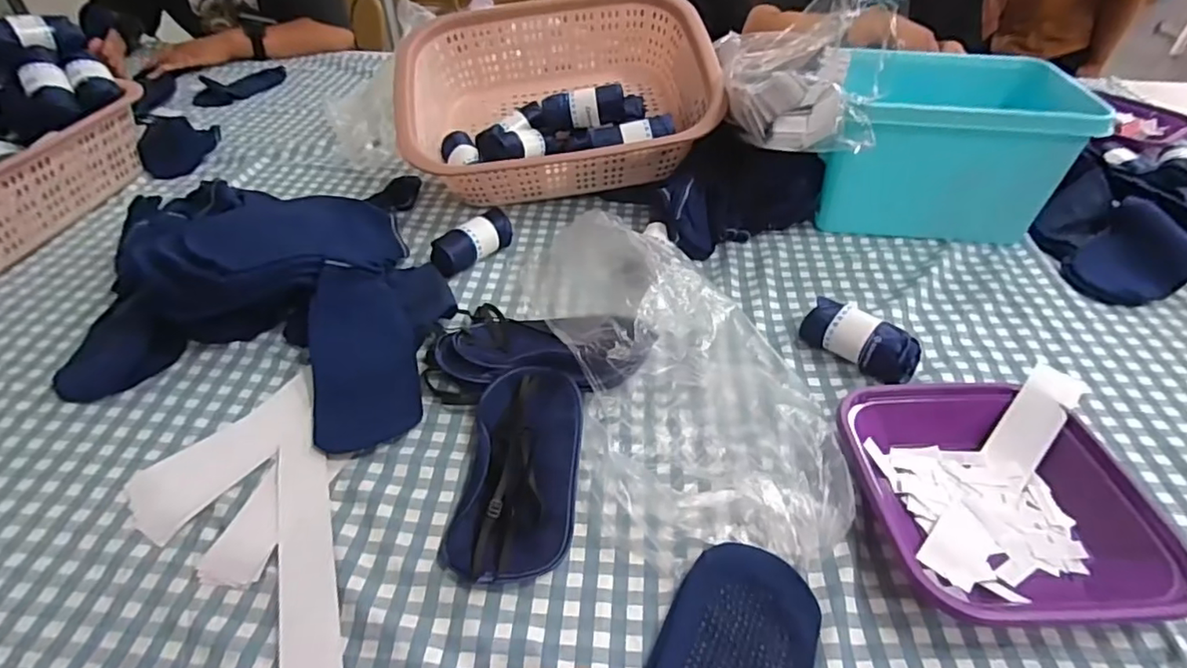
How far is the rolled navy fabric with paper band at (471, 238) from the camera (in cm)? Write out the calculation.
Endpoints: (431, 263), (509, 219)
Actual size ≈ 9.7 cm
Size in the image = √((509 - 431)² + (263 - 219)²) = 90 px
Focal length ≈ 590 px
Distance = focal length · actual size / size in the image = 590 · 9.7 / 90 = 63.6 cm
